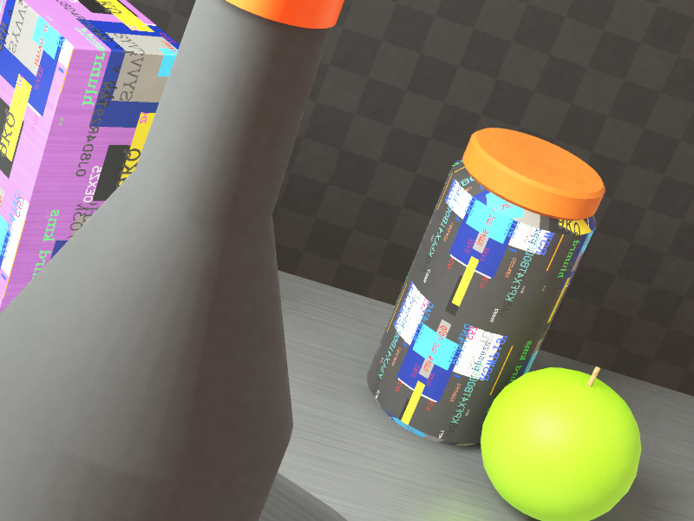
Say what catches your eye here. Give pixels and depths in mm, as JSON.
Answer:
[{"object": "jar", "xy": [484, 283], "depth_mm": 701}]

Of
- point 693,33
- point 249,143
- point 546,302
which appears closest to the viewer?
point 249,143

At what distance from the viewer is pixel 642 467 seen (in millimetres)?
797

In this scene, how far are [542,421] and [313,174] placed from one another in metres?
0.279

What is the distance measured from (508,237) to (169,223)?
39.7cm

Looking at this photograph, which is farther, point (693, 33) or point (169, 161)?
point (693, 33)

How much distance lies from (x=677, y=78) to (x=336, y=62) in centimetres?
20.5

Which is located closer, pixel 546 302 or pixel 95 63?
pixel 95 63

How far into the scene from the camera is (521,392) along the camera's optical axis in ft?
2.276

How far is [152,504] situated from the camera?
317 mm

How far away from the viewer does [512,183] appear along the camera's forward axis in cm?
68.5

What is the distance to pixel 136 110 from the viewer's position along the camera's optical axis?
2.140ft

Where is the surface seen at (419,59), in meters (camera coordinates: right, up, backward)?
(0.043, 0.120, -0.868)

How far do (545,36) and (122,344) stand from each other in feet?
1.956

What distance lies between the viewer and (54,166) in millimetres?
641

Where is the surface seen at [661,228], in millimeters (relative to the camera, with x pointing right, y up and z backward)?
(199, 20, -920)

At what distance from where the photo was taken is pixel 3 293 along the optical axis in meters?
0.663

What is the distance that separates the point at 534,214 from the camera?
0.689 m
